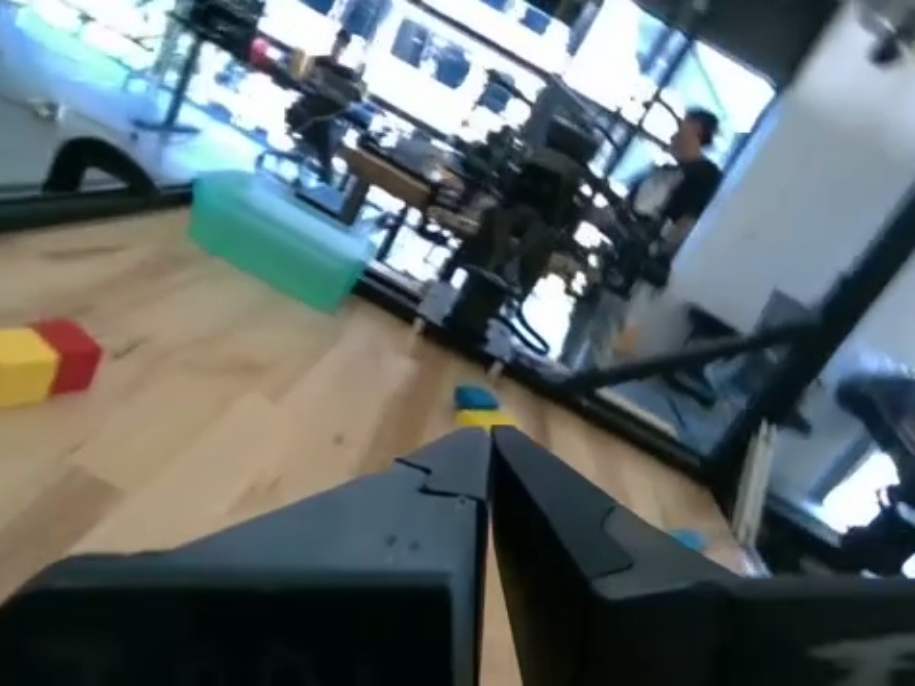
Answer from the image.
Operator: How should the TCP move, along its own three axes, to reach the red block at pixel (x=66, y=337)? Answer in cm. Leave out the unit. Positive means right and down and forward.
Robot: -21.7, 5.9, 23.4
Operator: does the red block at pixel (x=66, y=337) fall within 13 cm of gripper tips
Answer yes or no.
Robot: No.
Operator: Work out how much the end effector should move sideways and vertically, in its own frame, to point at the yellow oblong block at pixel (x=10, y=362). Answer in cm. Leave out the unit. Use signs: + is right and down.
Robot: -22.3, 5.9
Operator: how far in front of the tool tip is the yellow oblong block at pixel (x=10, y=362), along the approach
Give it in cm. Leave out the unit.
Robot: 19.4
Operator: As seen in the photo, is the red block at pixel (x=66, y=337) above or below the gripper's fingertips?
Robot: Above.
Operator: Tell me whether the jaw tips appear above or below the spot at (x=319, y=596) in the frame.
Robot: Above.
